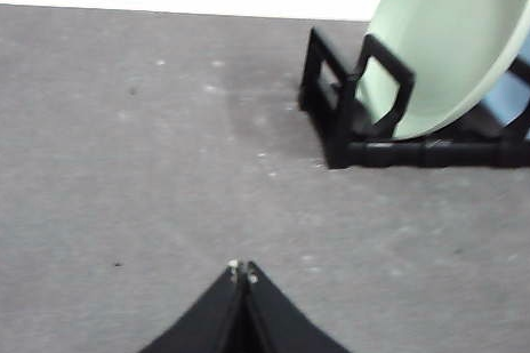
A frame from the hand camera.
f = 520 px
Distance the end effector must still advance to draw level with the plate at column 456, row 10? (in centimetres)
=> 34.8 cm in the pointing direction.
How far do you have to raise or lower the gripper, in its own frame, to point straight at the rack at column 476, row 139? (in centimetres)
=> The up/down move of the end effector in its own frame that lines it up with the rack at column 476, row 139 is 5.5 cm down.
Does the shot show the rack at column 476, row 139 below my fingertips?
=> No.
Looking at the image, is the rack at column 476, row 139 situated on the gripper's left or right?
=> Easy: right.
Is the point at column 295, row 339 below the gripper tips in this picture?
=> Yes.
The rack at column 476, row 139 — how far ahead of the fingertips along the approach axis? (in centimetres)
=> Something like 30.9 cm.
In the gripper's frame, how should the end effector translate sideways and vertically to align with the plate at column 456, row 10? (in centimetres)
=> Shift 18.1 cm to the right and 4.7 cm up.
